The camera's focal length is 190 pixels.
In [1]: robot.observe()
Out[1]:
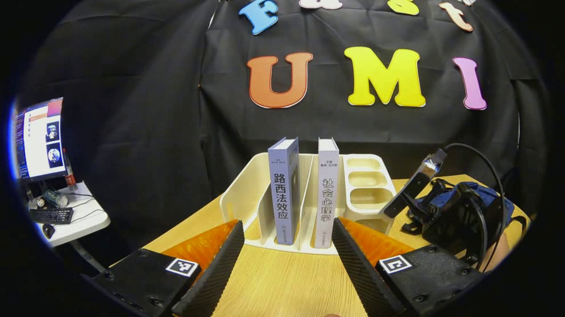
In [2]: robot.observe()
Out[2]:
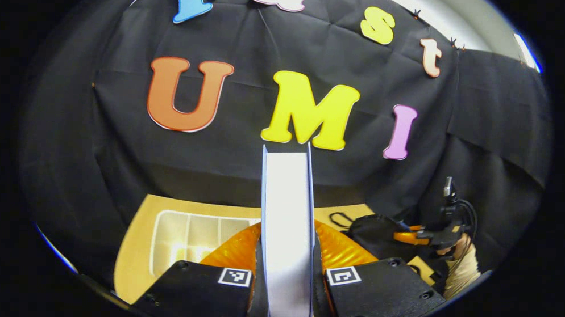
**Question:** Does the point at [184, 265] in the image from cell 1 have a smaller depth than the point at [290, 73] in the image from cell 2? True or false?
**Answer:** true

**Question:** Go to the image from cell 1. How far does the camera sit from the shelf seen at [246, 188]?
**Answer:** 0.449 metres

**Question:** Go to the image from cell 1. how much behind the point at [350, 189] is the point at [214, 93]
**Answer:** 0.452 metres

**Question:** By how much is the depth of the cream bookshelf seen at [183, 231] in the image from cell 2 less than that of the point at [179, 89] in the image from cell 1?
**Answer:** 0.272 metres

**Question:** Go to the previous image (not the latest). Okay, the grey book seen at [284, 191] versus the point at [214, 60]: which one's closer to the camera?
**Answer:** the grey book seen at [284, 191]

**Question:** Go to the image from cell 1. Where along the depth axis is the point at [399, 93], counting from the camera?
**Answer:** 0.586 metres

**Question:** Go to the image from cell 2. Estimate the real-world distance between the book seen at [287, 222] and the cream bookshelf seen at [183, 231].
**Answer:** 0.448 metres

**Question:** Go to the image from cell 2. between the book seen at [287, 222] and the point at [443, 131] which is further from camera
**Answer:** the point at [443, 131]

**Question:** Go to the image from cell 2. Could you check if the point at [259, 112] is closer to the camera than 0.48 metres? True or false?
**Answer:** false

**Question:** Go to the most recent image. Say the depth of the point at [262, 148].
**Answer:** 0.669 metres

